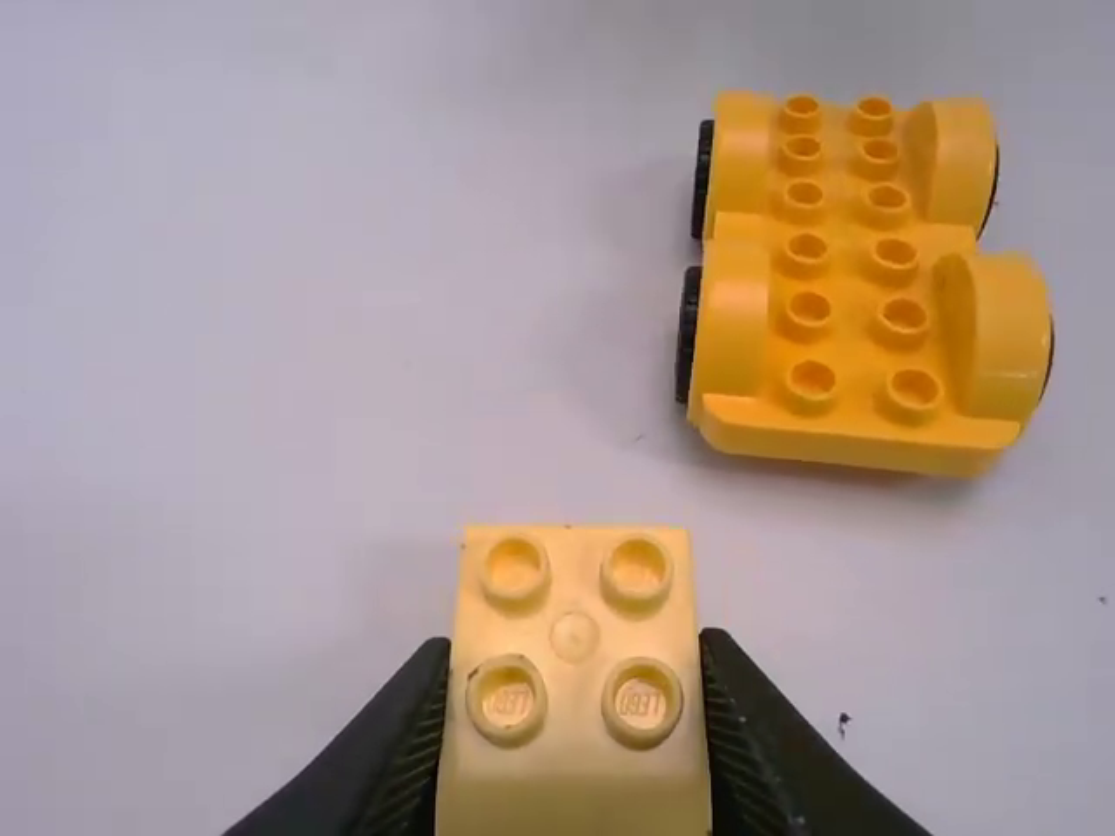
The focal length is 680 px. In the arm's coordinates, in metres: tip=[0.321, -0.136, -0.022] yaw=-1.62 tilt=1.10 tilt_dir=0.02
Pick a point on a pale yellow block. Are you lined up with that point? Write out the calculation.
Pale yellow block: at (575, 714)
Going straight down, the gripper lands at: (575, 671)
Error right in the picture ~ 0.001 m
Error up in the picture ~ -0.008 m
Picture right, in the arm's axes = (cos(yaw), sin(yaw)) = (cos(-1.62), sin(-1.62)) = (-0.049, -0.999)
Picture up, in the arm's axes = (-sin(yaw), cos(yaw)) = (0.999, -0.049)
Move = error right * picture right + error up * picture up = 0.001 * (-0.049, -0.999) + (-0.008) * (0.999, -0.049) = (-0.008, -0.001) m
Goal = tip + move = (0.321, -0.136) + (-0.008, -0.001) = (0.313, -0.137) m
Length of the move = sqrt((-0.008)**2 + (-0.001)**2) = 0.008 m
Lined up (within 0.02 m)? 0.008 < 0.02, so yes
